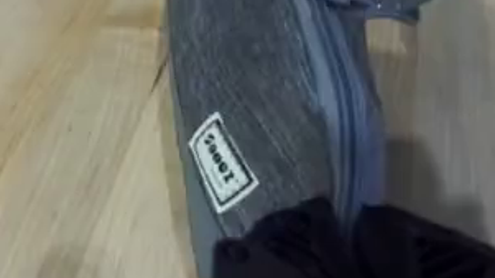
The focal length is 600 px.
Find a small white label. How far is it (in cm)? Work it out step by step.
Position in the image: (229, 180)
Opposite edges: (201, 172), (237, 152)
Span in the image = √((237 − 201)² + (172 − 152)²) = 41 px
True span ≈ 1.7 cm
Distance = focal length × true span / span in the image = 600 × 1.7 / 41 = 24.9 cm
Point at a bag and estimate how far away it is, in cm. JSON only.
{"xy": [268, 2], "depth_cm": 23.3}
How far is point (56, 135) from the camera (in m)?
0.306
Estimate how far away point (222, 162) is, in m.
0.232
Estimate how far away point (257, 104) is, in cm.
22.4
